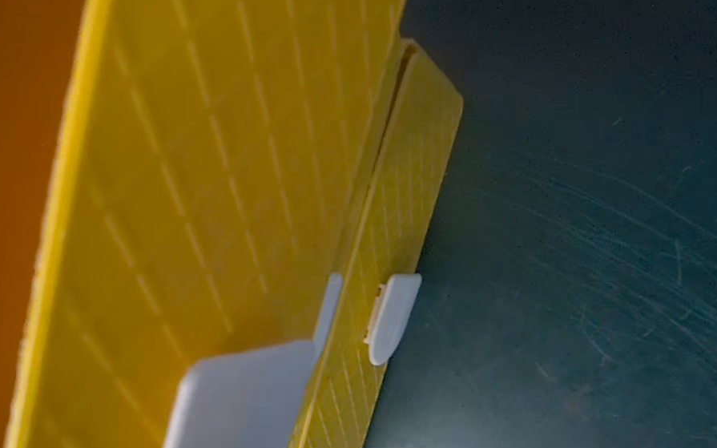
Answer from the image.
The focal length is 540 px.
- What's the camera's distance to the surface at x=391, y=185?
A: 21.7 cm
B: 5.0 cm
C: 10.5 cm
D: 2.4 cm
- A
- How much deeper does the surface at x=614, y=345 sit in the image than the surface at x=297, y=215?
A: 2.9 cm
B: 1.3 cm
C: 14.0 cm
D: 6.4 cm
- C
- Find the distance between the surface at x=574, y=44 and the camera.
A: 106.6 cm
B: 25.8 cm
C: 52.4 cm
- B
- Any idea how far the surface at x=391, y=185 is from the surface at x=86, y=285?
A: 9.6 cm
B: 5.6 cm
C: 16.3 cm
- C
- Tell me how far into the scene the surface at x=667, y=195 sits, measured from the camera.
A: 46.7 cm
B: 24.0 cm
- B
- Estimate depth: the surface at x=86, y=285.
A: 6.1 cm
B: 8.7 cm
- A
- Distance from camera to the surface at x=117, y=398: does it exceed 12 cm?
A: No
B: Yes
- A
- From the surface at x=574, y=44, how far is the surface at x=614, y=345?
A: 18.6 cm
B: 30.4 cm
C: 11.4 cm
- C
